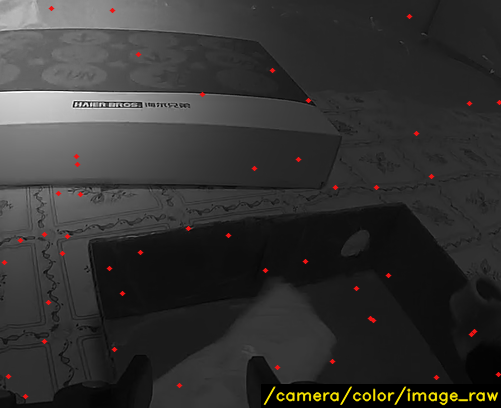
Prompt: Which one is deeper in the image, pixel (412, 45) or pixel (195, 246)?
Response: Pixel (412, 45).

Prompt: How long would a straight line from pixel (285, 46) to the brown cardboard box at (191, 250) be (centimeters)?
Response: 65.6 cm.

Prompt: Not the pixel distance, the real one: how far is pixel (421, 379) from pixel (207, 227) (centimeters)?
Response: 16.9 cm.

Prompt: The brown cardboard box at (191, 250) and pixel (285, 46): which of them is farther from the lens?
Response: Pixel (285, 46).

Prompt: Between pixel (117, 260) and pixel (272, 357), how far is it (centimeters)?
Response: 9.5 cm.

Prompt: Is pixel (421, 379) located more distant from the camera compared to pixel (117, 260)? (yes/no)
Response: Yes.

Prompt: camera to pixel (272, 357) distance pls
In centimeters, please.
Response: 22.1 cm.

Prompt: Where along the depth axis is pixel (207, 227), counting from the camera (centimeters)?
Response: 23.4 cm.

